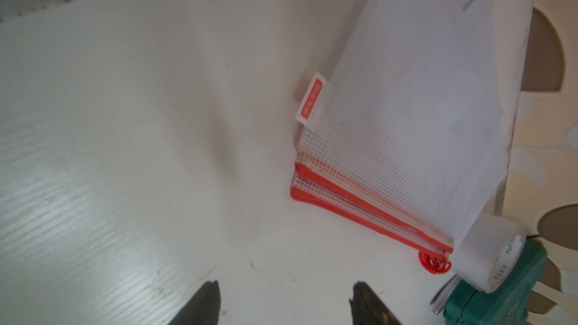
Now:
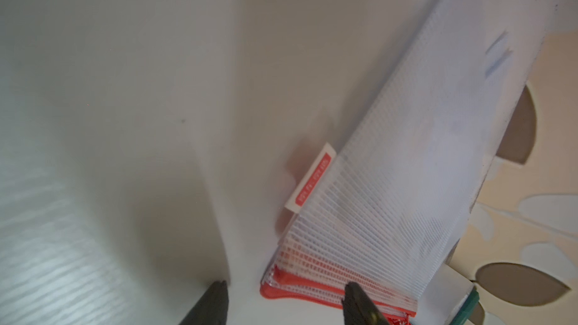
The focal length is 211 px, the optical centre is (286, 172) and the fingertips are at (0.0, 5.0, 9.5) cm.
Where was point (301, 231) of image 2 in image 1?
[310, 140]
